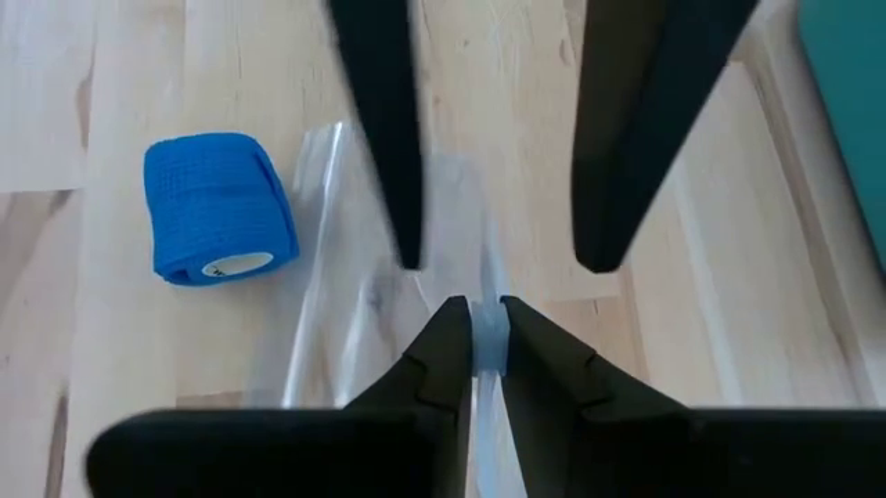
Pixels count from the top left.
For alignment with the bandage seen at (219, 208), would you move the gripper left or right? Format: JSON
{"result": "left"}
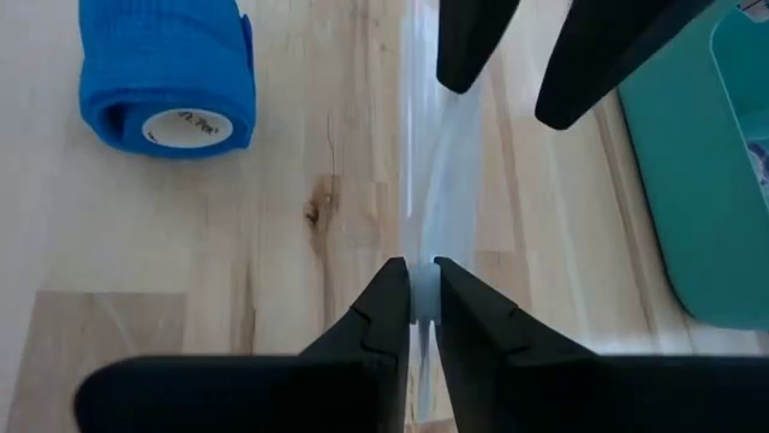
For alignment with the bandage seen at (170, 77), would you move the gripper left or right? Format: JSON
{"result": "left"}
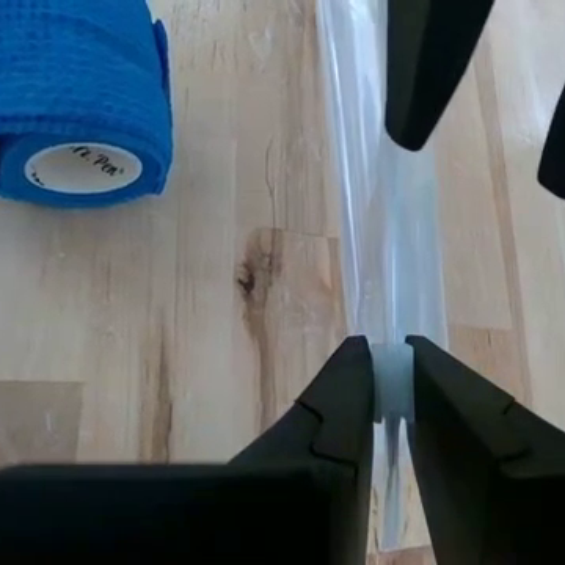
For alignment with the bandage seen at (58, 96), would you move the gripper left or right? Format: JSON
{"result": "left"}
